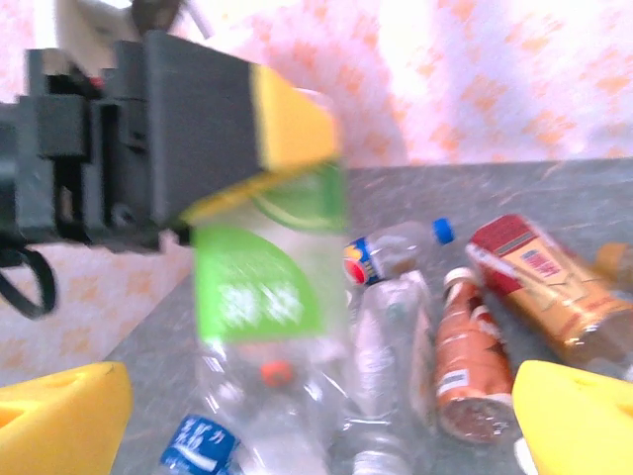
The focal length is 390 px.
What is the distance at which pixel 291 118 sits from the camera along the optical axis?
0.410 feet

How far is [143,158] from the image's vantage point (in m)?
0.122

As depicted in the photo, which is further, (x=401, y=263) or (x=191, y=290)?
(x=191, y=290)

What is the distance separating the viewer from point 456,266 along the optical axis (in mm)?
440

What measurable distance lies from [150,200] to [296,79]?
0.656 metres

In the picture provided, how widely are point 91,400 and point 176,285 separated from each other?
69.0cm

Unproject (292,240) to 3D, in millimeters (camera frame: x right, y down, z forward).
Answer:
(-10, 2, 134)

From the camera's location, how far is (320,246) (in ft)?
0.445

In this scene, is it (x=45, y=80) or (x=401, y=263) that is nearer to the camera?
(x=45, y=80)

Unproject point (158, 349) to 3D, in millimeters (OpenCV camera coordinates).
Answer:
(-248, 177, 590)

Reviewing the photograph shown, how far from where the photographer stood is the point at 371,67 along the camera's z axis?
598 millimetres

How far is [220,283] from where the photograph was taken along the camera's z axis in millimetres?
130

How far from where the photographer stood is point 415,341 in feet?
1.018

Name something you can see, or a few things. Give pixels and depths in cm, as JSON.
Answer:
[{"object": "green-labelled bottle", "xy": [259, 298], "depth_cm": 13.1}]

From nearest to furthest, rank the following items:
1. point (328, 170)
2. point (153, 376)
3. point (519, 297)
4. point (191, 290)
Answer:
point (328, 170), point (519, 297), point (153, 376), point (191, 290)

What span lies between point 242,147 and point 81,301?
689 mm

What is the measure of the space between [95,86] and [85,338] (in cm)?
67.7

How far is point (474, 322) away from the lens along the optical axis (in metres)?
0.312
